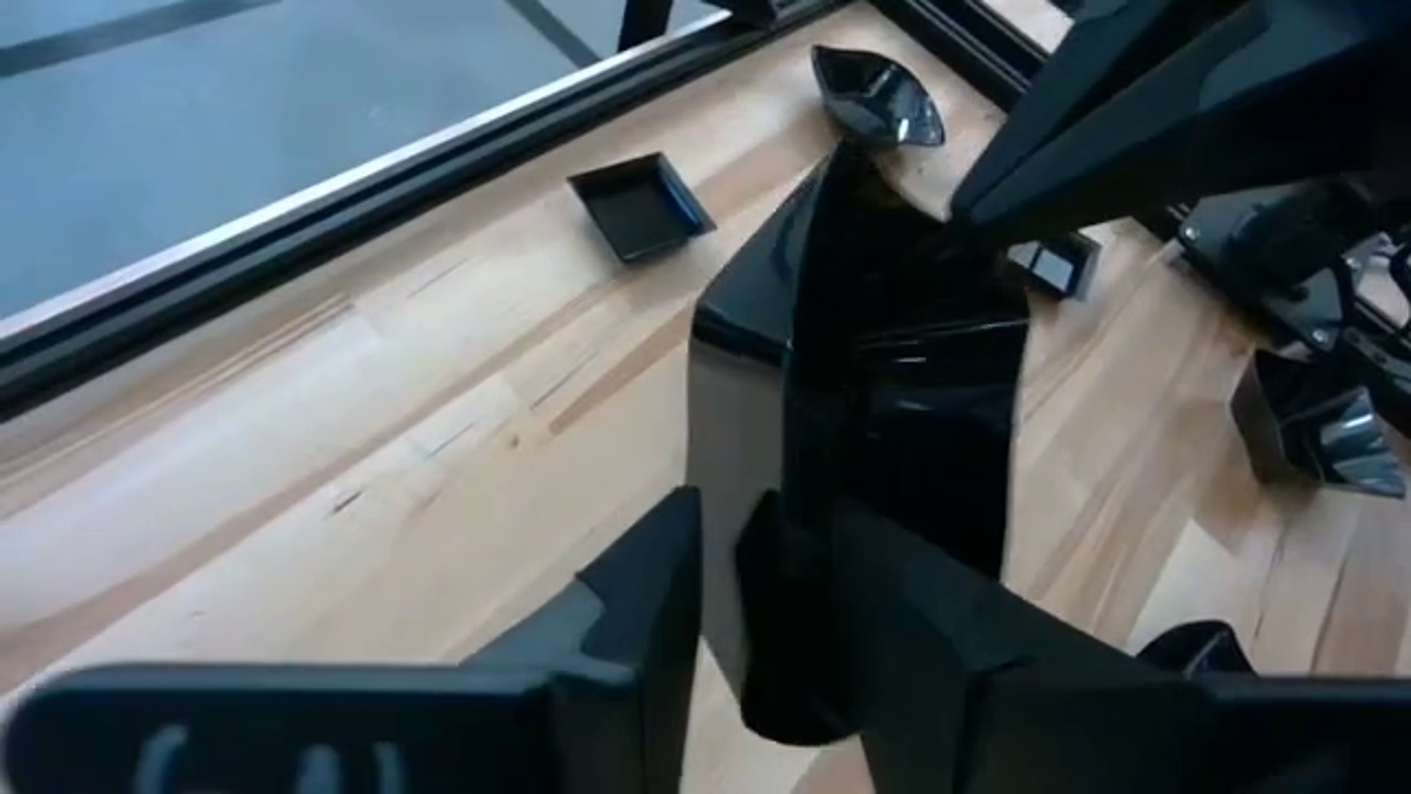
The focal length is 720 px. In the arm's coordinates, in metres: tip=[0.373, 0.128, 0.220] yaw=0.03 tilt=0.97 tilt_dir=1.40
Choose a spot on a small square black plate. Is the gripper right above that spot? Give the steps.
Small square black plate: pixel (633, 195)
Spot straight below the gripper: (776, 527)
Offset right in the image ~ -0.005 m
Offset up in the image ~ 0.281 m
Image right, in the arm's axes = (cos(yaw), sin(yaw)) = (cos(0.03), sin(0.03)) = (1.000, 0.030)
Image up, in the arm's axes = (-sin(yaw), cos(yaw)) = (-0.030, 1.000)
Move = offset right * image right + offset up * image up = -0.005 * (1.000, 0.030) + 0.281 * (-0.030, 1.000) = (-0.013, 0.281) m
Goal = tip + move = (0.373, 0.128) + (-0.013, 0.281) = (0.360, 0.409) m
Length of the move = sqrt((-0.013)**2 + 0.281**2) = 0.281 m
Lined up (within 0.02 m)? 0.281 >= 0.02, so no
